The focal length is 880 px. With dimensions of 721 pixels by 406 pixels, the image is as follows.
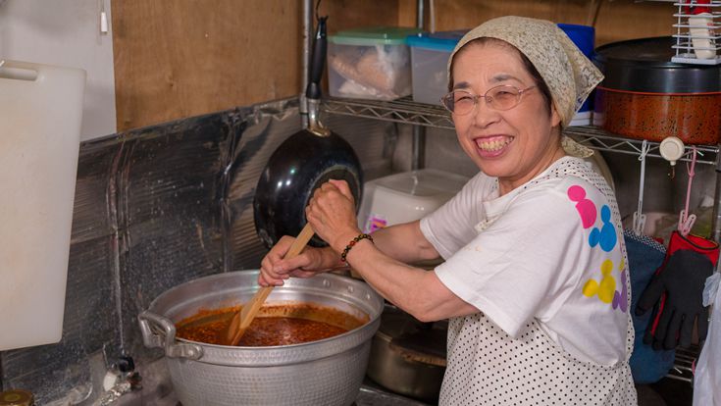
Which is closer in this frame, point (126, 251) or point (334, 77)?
point (126, 251)

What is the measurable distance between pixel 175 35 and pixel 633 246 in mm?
1047

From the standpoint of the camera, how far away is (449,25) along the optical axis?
2.47 m

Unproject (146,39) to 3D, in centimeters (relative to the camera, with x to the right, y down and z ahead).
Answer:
(-44, -34, 182)

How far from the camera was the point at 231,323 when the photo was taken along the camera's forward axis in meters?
1.78

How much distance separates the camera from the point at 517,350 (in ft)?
4.71

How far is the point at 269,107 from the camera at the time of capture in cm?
218

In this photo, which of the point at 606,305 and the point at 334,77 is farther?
the point at 334,77

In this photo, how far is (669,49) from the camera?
1741 millimetres

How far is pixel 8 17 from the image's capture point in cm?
151

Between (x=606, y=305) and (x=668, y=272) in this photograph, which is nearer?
(x=606, y=305)

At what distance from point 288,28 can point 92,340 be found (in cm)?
91

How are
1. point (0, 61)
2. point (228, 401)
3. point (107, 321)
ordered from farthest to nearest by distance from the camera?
point (107, 321) > point (228, 401) > point (0, 61)

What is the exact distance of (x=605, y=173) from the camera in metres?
2.03

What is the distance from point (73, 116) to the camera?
1.44 meters

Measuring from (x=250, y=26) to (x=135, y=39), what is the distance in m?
0.37

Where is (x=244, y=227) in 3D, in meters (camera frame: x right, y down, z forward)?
(-0.29, 0.06, 2.21)

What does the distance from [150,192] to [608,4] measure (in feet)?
3.94

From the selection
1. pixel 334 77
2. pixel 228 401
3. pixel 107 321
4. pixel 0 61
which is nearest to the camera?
pixel 0 61

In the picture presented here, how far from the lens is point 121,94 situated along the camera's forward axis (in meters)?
1.78

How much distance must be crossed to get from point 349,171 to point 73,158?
2.52 ft

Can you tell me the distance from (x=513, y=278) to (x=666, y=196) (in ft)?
3.23

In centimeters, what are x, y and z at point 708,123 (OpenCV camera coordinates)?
(64, -15, 163)
